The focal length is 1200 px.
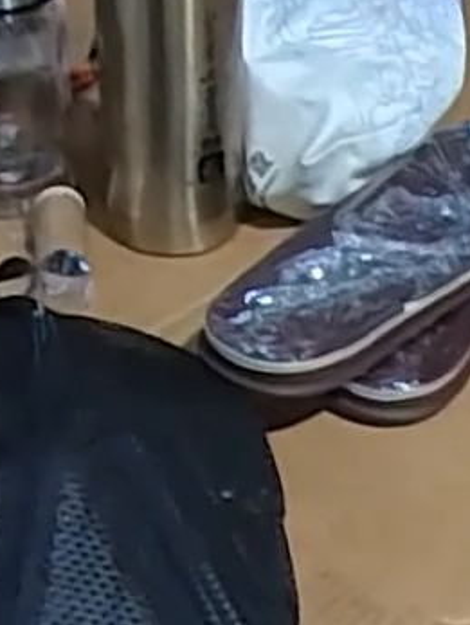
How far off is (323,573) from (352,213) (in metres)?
0.212

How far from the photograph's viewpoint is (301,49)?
70.9 cm

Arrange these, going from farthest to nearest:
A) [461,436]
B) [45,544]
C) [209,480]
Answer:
[461,436]
[209,480]
[45,544]

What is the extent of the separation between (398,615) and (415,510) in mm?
66

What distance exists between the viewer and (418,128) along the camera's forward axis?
2.348 feet

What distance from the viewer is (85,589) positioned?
0.413 meters

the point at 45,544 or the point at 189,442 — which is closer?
the point at 45,544

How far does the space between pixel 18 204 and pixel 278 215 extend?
15.1 centimetres

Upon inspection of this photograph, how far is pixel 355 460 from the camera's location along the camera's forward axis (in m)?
0.580

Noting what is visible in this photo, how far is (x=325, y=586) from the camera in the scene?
50.6 cm

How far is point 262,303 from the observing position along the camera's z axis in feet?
1.912

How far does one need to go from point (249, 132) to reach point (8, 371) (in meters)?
0.254

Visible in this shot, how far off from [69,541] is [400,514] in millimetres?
179

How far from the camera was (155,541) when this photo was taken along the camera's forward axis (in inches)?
17.21

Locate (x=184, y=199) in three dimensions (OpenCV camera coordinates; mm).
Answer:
(-28, -63, 672)

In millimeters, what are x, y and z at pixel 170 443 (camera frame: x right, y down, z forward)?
(-25, 51, 474)

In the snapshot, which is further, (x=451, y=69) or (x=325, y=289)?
(x=451, y=69)

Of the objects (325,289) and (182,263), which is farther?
(182,263)

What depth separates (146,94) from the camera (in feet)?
2.104

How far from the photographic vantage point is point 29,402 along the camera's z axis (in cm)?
46.0

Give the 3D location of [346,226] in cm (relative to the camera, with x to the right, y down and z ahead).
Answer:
(6.0, -4.6, 63.6)

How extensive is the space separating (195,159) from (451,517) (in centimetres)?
24.4

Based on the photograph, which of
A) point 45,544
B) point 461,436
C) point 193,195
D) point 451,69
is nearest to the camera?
point 45,544
